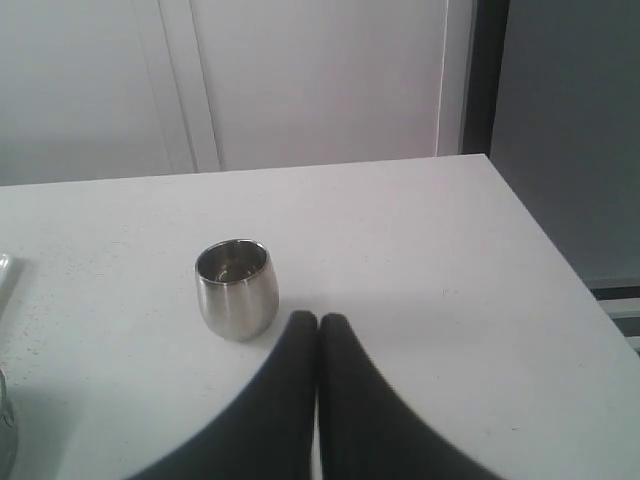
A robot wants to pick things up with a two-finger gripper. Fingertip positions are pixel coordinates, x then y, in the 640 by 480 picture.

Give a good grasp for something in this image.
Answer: [[187, 297], [283, 275]]

